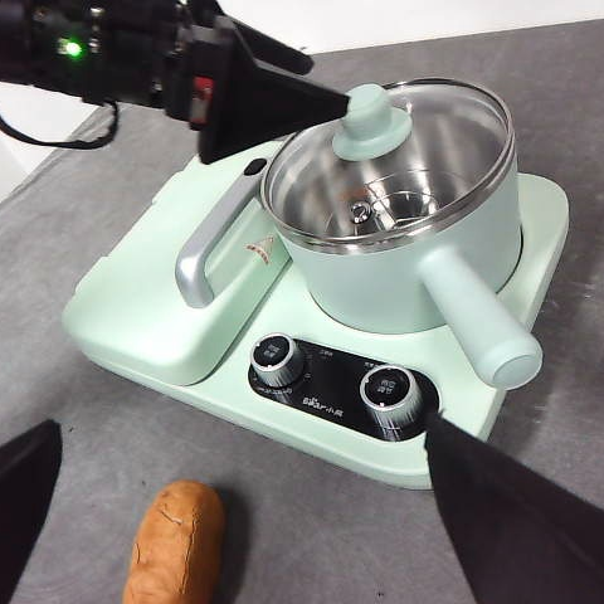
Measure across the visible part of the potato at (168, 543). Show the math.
Actual size ≈ 5.6 cm
Opposite edges: (135, 538), (220, 552)
Size in pixels = √((220 - 135)² + (552 - 538)²) = 86 px
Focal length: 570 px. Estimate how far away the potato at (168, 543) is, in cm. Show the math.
Depth = focal length × actual size / size in pixels = 570 × 5.6 / 86 = 37.1 cm
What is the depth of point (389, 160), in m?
0.348
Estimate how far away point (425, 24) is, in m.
0.720
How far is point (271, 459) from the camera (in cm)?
41.8
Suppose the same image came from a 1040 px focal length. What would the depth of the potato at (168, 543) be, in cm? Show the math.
Depth = focal length × actual size / size in pixels = 1040 × 5.6 / 86 = 67.7 cm
